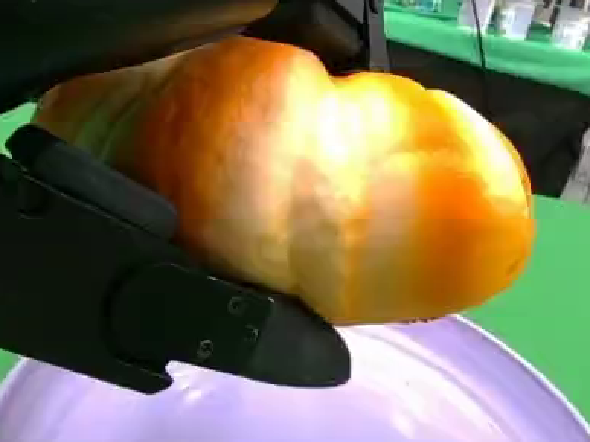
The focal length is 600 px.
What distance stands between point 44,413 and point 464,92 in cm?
83.3

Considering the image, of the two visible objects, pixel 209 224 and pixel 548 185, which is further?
pixel 548 185

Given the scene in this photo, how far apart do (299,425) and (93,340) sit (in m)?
0.155

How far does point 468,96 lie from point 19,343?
0.909 metres

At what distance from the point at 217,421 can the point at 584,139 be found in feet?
2.899

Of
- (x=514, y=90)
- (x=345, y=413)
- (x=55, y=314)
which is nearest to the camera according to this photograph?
(x=55, y=314)

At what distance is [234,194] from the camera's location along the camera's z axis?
0.096 meters

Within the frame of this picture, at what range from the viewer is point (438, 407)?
24.2cm

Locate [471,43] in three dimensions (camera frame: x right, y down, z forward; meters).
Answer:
(0.266, -0.268, 0.883)

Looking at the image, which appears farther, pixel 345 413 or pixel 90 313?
pixel 345 413

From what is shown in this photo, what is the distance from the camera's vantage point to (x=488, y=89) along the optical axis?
90.7 centimetres

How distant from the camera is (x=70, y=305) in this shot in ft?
0.277

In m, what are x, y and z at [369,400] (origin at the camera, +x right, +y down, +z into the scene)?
(0.030, 0.071, 0.243)

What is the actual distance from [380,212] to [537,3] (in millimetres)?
992

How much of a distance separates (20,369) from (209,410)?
6.8 centimetres

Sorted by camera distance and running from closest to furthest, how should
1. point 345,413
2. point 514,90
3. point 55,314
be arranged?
point 55,314 → point 345,413 → point 514,90

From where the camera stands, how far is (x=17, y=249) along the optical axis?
0.079 m

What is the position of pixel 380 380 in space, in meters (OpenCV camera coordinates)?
(0.035, 0.065, 0.252)

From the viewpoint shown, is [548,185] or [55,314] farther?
[548,185]

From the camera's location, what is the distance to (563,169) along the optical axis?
955 millimetres

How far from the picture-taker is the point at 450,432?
0.233m

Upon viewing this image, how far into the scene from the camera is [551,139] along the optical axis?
0.932 m

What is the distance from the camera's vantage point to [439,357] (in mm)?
257
